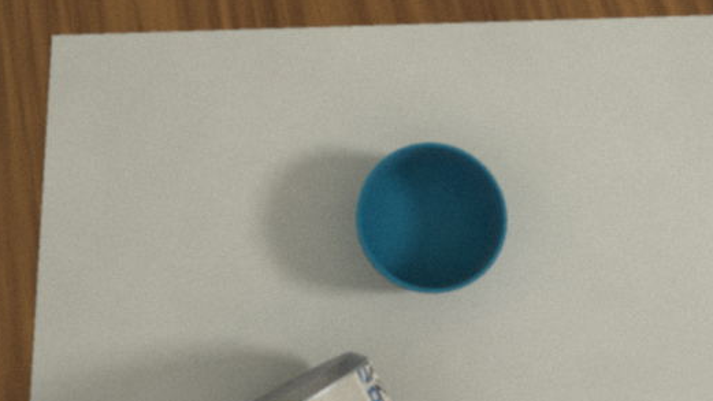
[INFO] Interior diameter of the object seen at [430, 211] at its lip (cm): 5.4
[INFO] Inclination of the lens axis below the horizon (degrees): 81
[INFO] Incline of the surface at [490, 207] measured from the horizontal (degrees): 85
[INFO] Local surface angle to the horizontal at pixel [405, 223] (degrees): 0
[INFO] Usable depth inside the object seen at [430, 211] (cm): 2.4
